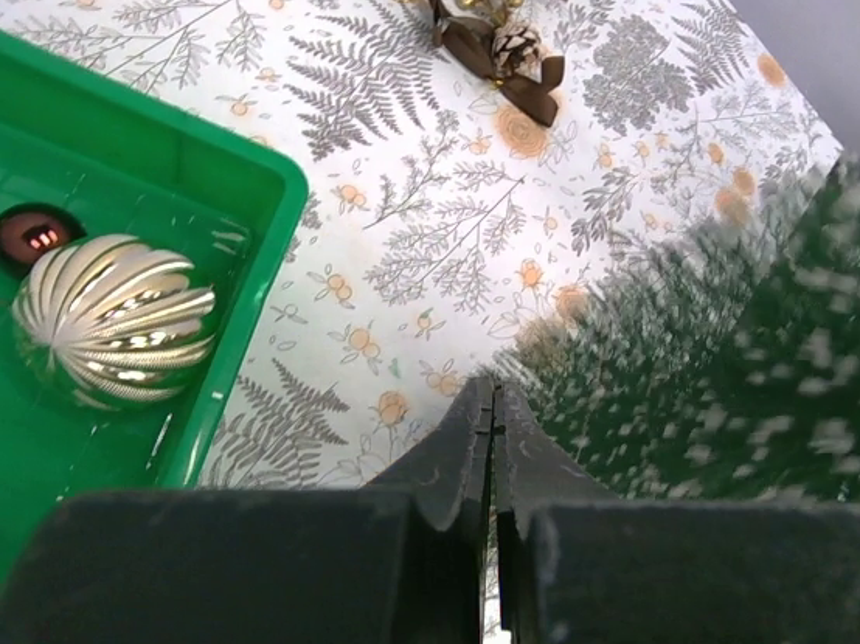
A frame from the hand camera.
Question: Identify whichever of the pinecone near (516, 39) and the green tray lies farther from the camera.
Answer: pinecone

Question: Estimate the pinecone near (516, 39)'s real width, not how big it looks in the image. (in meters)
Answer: 0.04

